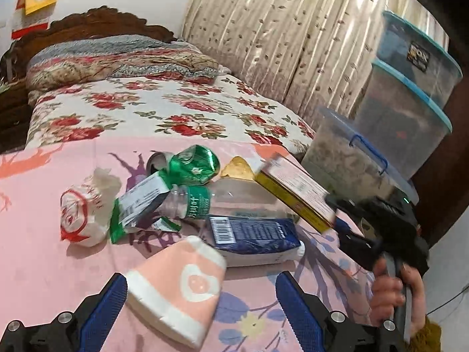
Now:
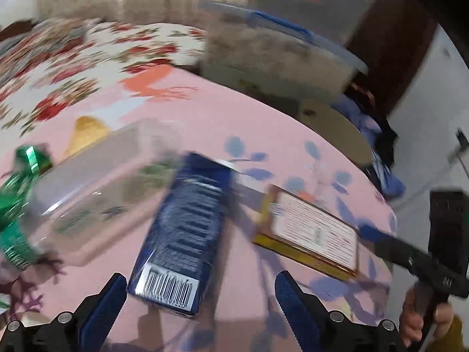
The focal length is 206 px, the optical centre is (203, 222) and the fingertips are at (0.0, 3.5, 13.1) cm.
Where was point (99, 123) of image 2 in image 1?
[250, 169]
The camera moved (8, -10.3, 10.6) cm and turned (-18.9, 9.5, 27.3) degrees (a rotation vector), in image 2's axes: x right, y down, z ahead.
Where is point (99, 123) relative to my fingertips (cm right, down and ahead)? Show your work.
Match in image 1: (250, 169)
Lens distortion: too large to triangulate
Depth ≈ 22.2 cm
Right of the camera ≈ -13.6 cm
Down from the camera ≈ -12.9 cm
From the fingertips = (right, down, depth) - fingertips = (-13.6, -12.9, 22.2) - (0.0, 3.5, 13.1) = (-13.6, -16.4, 9.1) cm
Between the fingers? no
